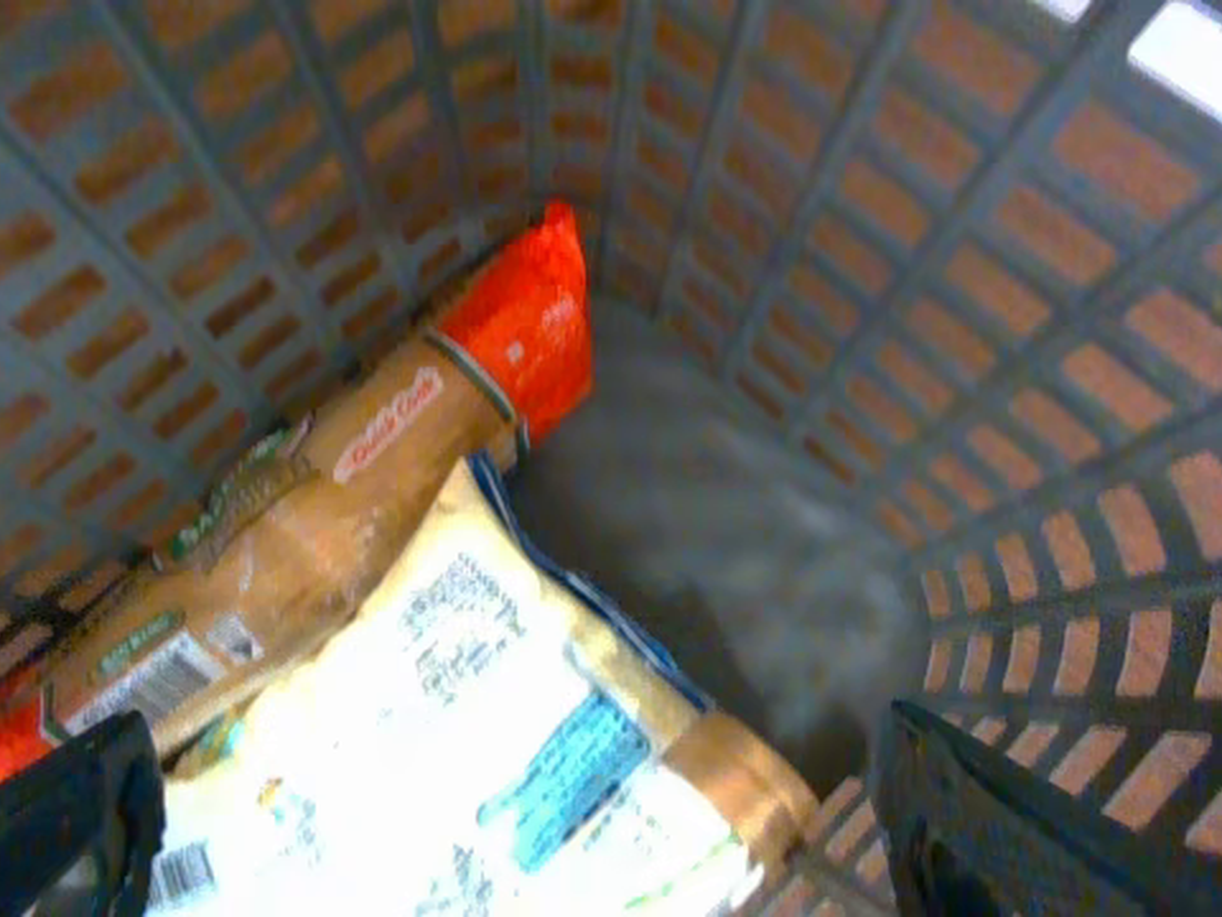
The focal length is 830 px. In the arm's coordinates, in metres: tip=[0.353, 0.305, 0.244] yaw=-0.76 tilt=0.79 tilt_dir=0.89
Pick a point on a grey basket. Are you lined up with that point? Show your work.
Grey basket: at (92, 215)
Spot straight below the gripper: (561, 751)
Offset right in the image ≈ -0.113 m
Offset up in the image ≈ 0.125 m
Image right, in the arm's axes = (cos(yaw), sin(yaw)) = (cos(-0.76), sin(-0.76)) = (0.725, -0.689)
Image up, in the arm's axes = (-sin(yaw), cos(yaw)) = (0.689, 0.725)
Move = offset right * image right + offset up * image up = -0.113 * (0.725, -0.689) + 0.125 * (0.689, 0.725) = (0.004, 0.168) m
New position = tip + move = (0.353, 0.305) + (0.004, 0.168) = (0.357, 0.473) m
Distance to move = sqrt(0.004^2 + 0.168^2) = 0.168 m
Lined up (within 0.02 m)? 0.168 >= 0.02, so no
